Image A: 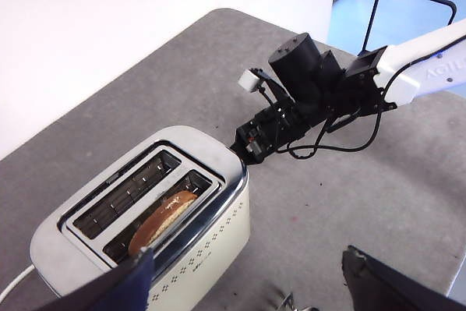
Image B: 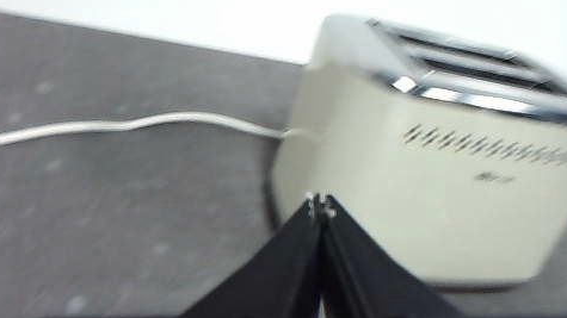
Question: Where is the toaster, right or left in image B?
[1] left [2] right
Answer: 2

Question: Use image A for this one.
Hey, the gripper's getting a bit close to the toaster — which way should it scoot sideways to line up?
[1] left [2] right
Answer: 1

